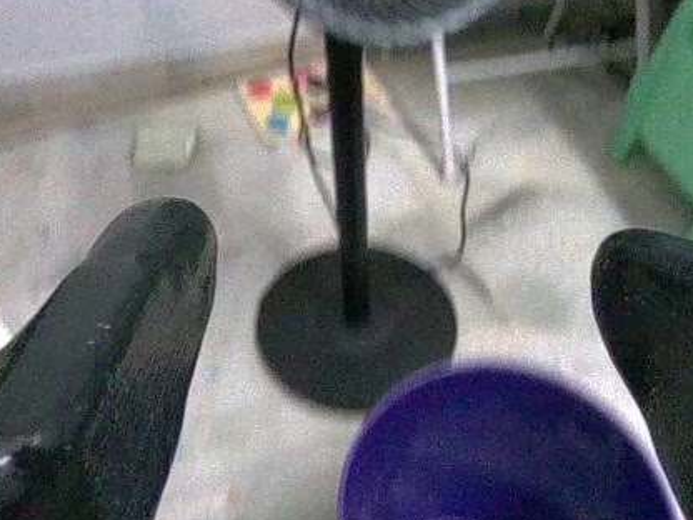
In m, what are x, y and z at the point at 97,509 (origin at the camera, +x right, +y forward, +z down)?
(-0.023, 0.065, 0.023)

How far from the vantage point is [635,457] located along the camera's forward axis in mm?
578

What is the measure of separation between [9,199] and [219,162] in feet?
1.142

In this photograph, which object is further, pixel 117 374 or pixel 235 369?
pixel 235 369

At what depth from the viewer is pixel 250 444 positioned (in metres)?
0.891

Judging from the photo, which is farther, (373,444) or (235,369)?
(235,369)

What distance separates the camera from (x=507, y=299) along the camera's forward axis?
1.015 m

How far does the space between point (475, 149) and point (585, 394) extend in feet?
2.273

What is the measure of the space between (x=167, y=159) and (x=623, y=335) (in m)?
1.177

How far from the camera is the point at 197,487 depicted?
862 millimetres

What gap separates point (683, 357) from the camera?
0.080 meters

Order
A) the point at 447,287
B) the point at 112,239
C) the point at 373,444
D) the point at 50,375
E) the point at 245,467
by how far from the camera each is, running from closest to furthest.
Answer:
the point at 50,375
the point at 112,239
the point at 373,444
the point at 245,467
the point at 447,287

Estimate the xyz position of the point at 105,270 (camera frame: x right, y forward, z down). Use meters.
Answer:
(-0.027, 0.078, 0.001)

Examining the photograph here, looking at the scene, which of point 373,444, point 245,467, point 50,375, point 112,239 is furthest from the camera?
point 245,467

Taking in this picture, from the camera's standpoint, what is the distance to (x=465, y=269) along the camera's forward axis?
1.051 m

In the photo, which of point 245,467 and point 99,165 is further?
point 99,165

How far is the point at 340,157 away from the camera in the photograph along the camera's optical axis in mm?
748

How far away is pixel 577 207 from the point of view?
112.9 centimetres

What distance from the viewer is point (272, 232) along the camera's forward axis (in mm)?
1099

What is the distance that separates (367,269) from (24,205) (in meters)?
0.616

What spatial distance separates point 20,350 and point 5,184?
4.053 ft

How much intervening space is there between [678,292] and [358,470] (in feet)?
1.765

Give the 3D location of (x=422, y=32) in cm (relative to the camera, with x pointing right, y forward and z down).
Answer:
(5.9, 51.8, -17.7)
